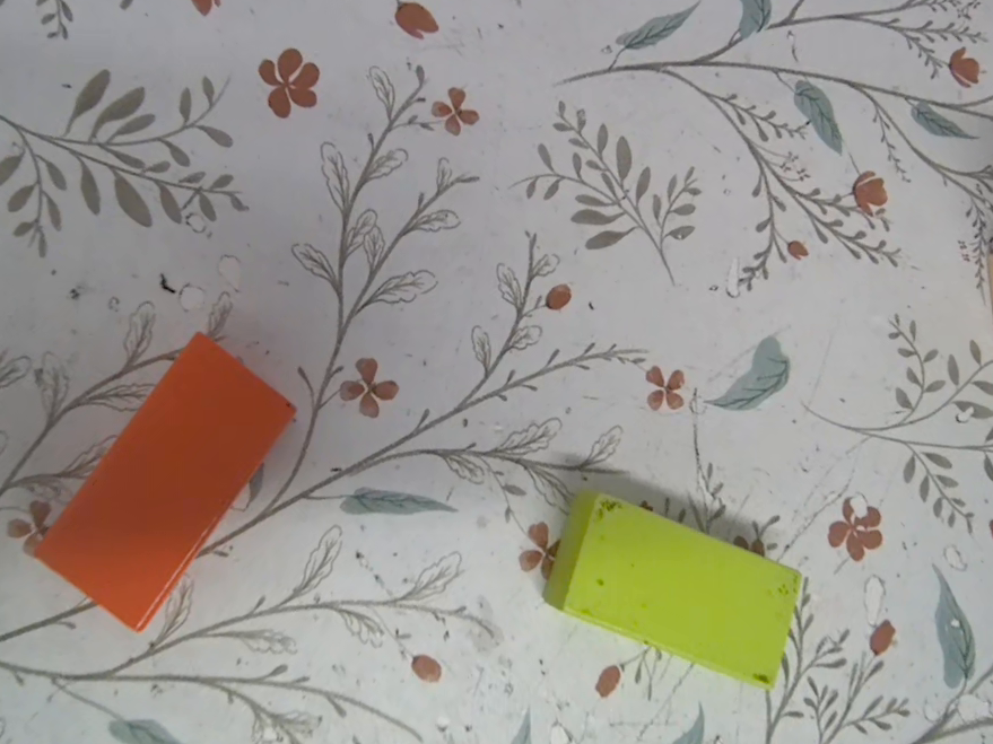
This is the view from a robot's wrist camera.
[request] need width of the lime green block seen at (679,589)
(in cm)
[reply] About 2.9 centimetres
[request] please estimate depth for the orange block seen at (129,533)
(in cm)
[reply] About 17.5 centimetres
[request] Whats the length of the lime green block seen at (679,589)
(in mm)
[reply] About 63 millimetres
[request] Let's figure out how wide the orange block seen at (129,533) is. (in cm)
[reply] About 2.9 centimetres
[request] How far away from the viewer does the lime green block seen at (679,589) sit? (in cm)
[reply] About 19.4 centimetres
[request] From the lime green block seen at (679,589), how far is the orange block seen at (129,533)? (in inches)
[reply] About 5.3 inches
